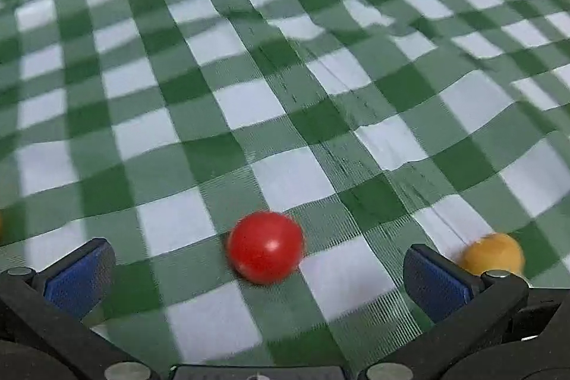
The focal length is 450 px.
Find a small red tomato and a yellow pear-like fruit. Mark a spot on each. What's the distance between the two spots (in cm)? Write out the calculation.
Small red tomato: at (264, 245), depth ≈ 16.8 cm
Yellow pear-like fruit: at (493, 253), depth ≈ 15.5 cm
Difference in the image plane ≈ 9.0 cm
Depth difference = 16.8 - 15.5 = 1.3 cm
Straight-line distance = √(difference in the image plane² + depth difference²) = √(9.0² + 1.3²) = 9.1 cm
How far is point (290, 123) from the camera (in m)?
0.23
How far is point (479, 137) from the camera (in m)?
0.21
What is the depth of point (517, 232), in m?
0.18
